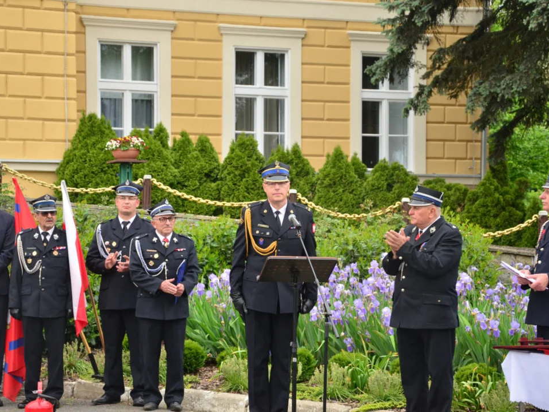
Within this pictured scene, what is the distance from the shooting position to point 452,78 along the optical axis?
15.9 m

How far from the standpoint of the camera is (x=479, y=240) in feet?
40.4

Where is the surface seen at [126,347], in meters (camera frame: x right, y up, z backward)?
(-1.59, -1.51, -9.71)

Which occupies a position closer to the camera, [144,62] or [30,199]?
[30,199]

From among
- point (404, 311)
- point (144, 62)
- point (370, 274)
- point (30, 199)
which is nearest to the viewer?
point (404, 311)

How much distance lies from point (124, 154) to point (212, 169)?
2698 mm

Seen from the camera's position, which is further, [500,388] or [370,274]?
[370,274]

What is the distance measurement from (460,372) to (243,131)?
10897mm

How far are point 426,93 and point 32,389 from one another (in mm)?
9519

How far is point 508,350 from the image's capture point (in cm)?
699

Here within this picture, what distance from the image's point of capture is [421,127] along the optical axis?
62.6ft

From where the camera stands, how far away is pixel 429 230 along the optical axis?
7.00m

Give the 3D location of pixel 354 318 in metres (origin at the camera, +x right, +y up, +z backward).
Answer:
(0.80, -1.12, -9.07)

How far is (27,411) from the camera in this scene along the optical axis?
6142 mm

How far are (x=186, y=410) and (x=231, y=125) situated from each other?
10193mm

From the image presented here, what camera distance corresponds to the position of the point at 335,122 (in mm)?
18490

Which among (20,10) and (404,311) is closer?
(404,311)

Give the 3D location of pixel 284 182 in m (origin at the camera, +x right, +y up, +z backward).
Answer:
(0.08, 0.19, -7.46)

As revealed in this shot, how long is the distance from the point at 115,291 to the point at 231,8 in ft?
34.3

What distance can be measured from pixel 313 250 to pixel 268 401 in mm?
1290

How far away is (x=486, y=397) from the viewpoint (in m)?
7.45

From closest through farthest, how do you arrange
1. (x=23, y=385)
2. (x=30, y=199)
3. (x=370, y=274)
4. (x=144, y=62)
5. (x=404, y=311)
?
1. (x=404, y=311)
2. (x=23, y=385)
3. (x=370, y=274)
4. (x=30, y=199)
5. (x=144, y=62)

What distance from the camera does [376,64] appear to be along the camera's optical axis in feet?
52.0
